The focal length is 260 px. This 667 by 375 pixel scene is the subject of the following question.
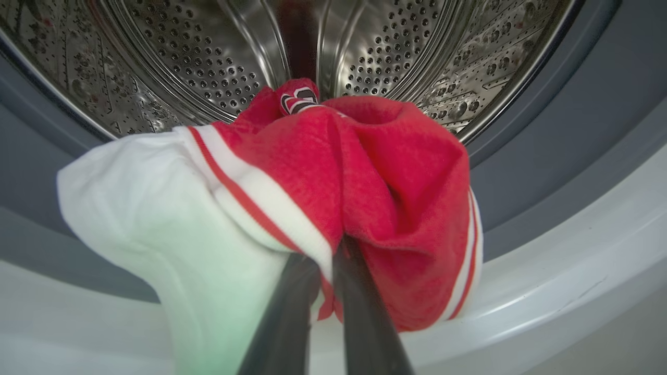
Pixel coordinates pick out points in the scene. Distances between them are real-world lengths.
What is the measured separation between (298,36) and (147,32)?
0.207 meters

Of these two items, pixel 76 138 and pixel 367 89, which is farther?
pixel 367 89

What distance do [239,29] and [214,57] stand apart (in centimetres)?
5.7

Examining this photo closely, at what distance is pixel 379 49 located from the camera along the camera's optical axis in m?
0.400

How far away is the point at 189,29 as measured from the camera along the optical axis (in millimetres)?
351

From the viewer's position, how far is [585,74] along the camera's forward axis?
126mm

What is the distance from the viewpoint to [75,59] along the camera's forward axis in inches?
9.93

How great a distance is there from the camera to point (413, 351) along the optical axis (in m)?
0.172

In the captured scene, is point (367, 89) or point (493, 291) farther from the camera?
point (367, 89)

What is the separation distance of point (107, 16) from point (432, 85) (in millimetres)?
460

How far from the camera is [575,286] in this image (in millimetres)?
152

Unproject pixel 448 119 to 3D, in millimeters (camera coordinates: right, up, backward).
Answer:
(165, 84, -354)

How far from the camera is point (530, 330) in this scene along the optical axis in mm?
164

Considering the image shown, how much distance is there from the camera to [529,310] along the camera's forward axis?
0.162 meters

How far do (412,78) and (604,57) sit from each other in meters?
0.330

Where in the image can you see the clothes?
(312, 172)

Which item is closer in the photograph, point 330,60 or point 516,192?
point 516,192

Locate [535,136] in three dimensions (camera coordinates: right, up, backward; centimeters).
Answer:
(11.5, 2.4, -13.9)
